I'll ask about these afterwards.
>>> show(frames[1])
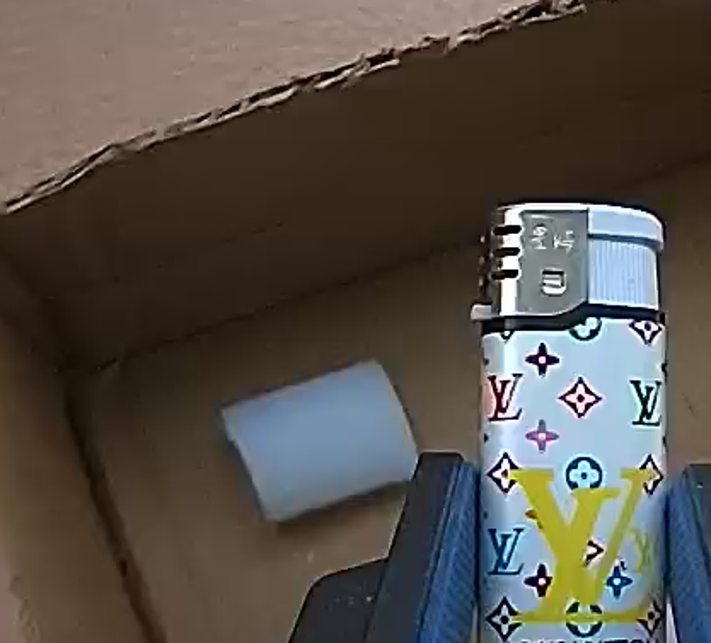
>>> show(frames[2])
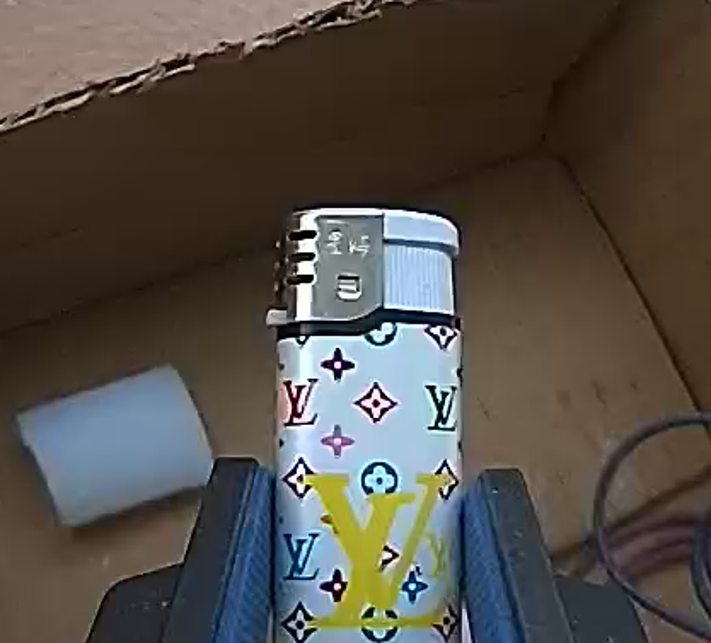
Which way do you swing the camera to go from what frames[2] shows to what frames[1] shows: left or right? Left.
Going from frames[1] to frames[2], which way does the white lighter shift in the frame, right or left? Left.
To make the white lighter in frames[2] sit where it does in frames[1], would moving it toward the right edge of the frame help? Yes.
